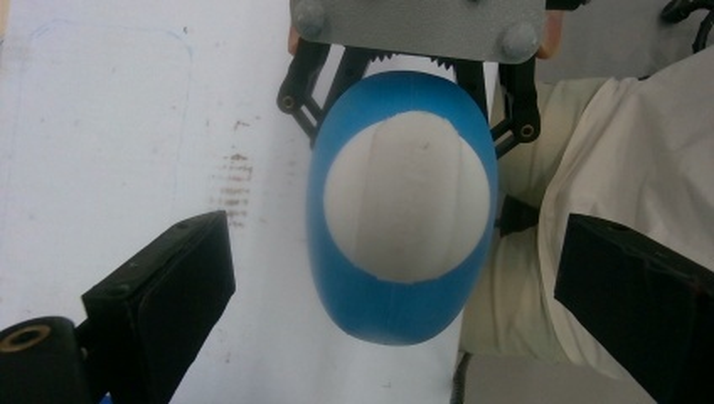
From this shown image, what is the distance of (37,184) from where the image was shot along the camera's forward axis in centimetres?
37.2

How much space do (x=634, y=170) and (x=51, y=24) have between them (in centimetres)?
63.7

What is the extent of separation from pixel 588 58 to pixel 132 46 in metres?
1.15

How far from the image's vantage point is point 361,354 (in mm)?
357

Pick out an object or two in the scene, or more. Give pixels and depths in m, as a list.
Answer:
- cap (406, 206): 0.083 m

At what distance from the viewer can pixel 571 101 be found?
452 millimetres

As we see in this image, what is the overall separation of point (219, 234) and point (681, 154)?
17.69 inches

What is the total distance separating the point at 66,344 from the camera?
55mm

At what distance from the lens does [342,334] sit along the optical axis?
14.08 inches

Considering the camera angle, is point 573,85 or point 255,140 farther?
point 573,85

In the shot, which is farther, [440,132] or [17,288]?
[17,288]

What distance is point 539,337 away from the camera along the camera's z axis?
45.5cm

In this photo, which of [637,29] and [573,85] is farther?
[637,29]

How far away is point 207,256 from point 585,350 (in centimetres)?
49.4

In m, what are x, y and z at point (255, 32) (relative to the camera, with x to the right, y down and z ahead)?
(-0.100, -0.168, 0.361)

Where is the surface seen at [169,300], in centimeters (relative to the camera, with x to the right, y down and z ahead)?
(-3.5, 1.9, 6.9)

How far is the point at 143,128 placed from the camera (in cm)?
36.6

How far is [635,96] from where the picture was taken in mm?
423
